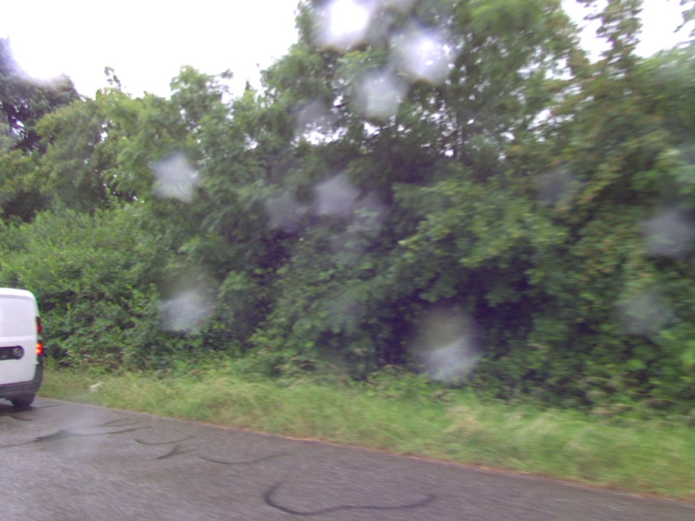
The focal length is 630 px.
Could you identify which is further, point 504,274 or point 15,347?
point 15,347

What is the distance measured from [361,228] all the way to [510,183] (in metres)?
2.33

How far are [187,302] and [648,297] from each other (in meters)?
7.19

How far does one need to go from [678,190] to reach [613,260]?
1832 mm

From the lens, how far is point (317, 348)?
897 centimetres

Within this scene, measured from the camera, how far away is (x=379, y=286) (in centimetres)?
870

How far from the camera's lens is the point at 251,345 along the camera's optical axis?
10523 millimetres

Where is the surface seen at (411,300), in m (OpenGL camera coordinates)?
(1.01, -0.62, -9.96)

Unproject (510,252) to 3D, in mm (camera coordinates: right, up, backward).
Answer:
(1956, 95, -7569)

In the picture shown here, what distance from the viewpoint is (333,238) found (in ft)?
36.5

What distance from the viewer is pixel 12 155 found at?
20.3m

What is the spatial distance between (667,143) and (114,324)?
8886 millimetres

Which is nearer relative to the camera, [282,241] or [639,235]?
[639,235]

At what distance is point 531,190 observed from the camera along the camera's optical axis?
330 inches

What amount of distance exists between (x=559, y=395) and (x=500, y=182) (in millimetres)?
2981

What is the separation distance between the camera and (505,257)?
24.6 feet

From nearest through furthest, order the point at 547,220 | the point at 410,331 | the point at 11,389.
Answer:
the point at 547,220, the point at 11,389, the point at 410,331

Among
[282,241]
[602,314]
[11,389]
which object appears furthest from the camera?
[282,241]

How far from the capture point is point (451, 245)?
7719 mm

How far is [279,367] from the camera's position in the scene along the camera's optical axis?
9428 millimetres

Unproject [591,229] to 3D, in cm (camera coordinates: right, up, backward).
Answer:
(288, 35, -751)

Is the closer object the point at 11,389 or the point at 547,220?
the point at 547,220

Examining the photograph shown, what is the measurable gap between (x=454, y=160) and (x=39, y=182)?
57.5 feet
